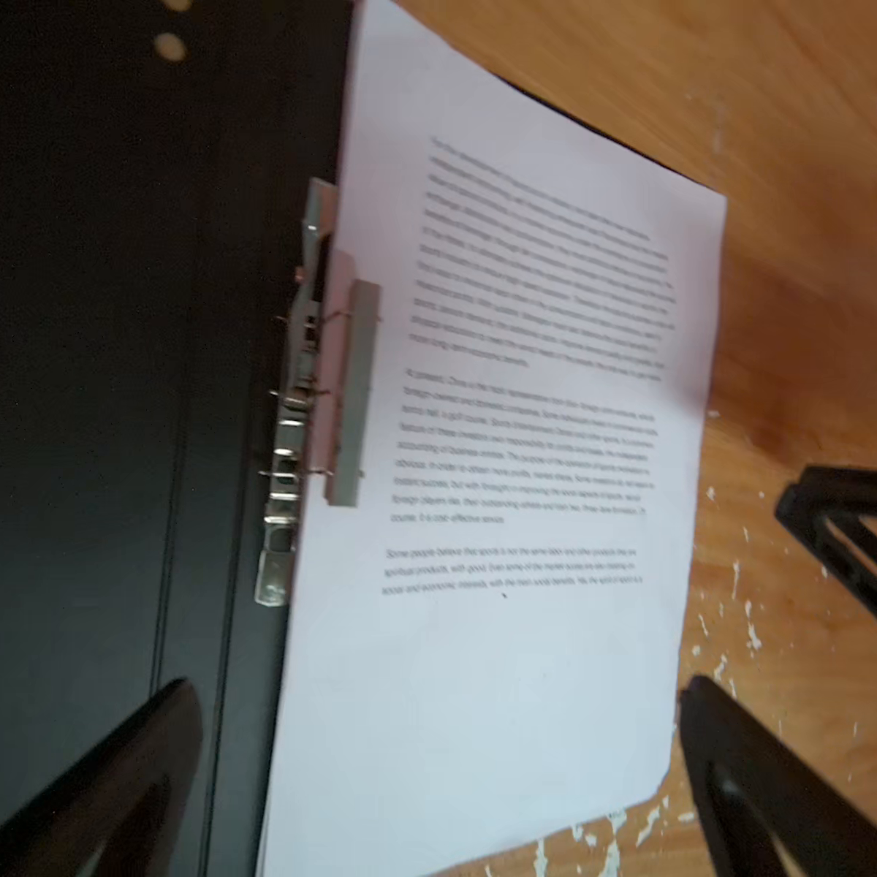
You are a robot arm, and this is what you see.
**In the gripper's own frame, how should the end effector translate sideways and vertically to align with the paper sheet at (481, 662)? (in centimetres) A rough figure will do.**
It's 2 cm to the right and 9 cm down.

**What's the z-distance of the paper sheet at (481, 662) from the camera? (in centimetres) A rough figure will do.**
21 cm or so.

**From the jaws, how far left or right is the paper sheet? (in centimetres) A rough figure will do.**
It's 2 cm to the right.

